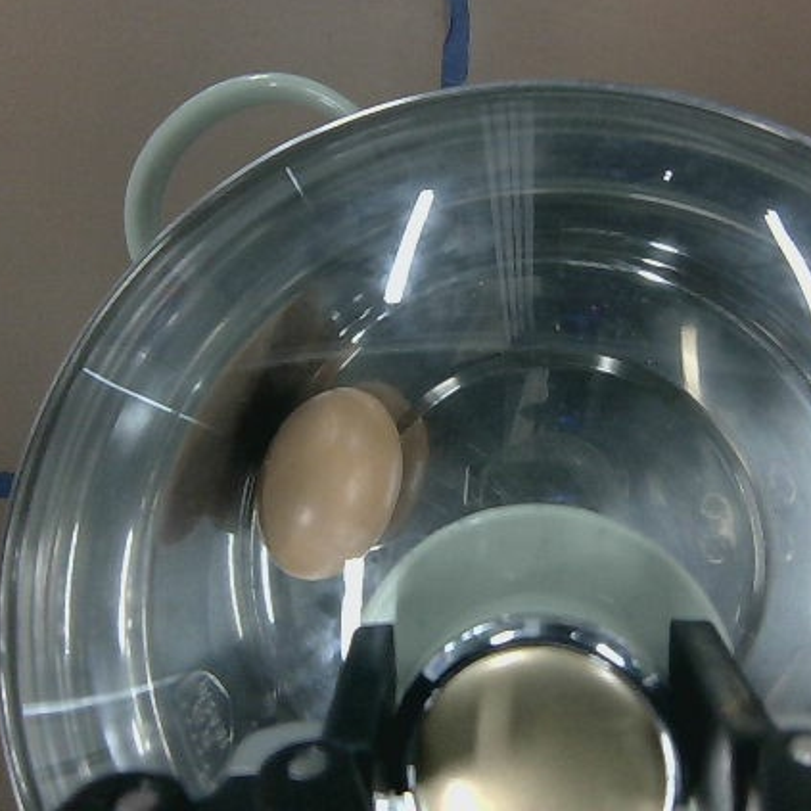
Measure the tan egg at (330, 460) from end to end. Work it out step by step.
Physical span ~ 5.6 cm
Opposite edges: (330, 390), (330, 576)
Span in the image = 576 - 390 = 186 px
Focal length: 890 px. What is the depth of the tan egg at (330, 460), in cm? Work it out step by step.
Distance from the camera = focal length * physical span / span in the image = 890 * 5.6 / 186 = 26.8 cm
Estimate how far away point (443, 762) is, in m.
0.136
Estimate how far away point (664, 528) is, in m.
0.282
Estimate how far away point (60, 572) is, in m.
0.203
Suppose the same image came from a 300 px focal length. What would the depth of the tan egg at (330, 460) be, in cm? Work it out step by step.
Distance from the camera = focal length * physical span / span in the image = 300 * 5.6 / 186 = 9.0 cm
